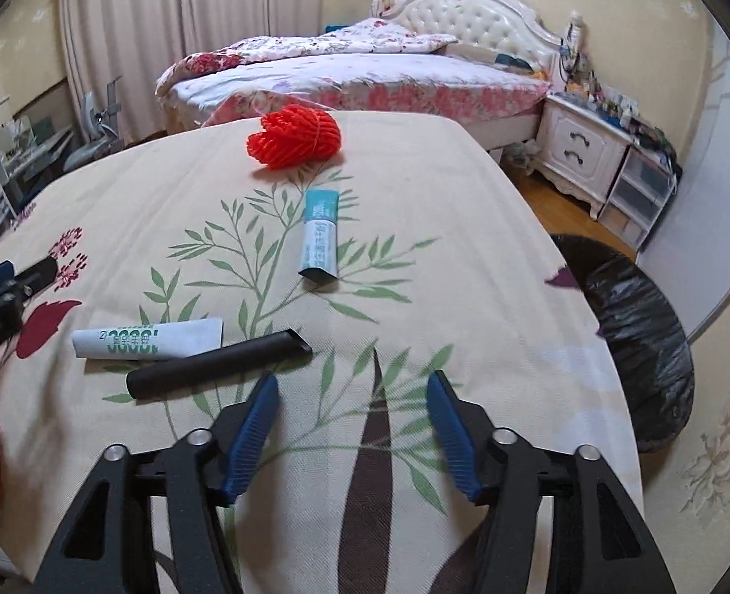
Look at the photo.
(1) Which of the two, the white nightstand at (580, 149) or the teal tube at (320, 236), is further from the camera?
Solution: The white nightstand.
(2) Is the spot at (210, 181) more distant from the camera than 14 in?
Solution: No.
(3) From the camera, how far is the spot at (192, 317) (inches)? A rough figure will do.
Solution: 6 in.
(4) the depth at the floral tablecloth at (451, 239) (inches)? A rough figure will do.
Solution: 7 in.
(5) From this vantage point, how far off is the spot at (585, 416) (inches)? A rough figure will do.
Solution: 4 in.
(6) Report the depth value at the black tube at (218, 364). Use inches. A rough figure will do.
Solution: 5 in.
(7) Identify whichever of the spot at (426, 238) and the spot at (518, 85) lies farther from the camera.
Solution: The spot at (518, 85).
